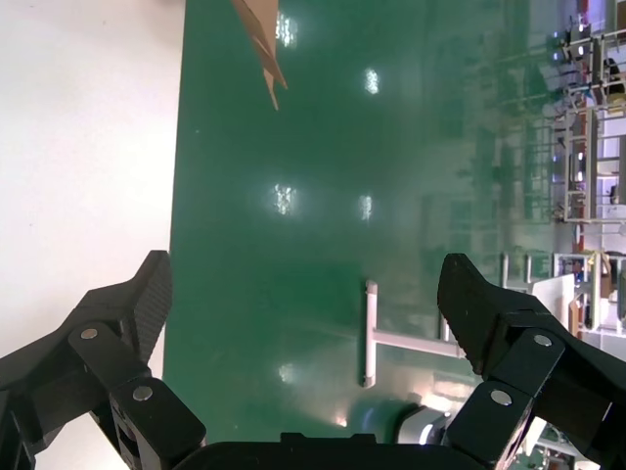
What is the depth value of the spot at x=100, y=66? Tell me briefly. Answer: Roughly 270 millimeters from the viewpoint.
Judging from the image, how far is the spot at x=60, y=233 from the spot at x=65, y=139? Tell me briefly. Answer: approx 59 millimeters
Could you work out the distance between the spot at x=610, y=44 and the spot at x=622, y=25? Tell me briefly. Answer: Estimated: 177 millimeters.
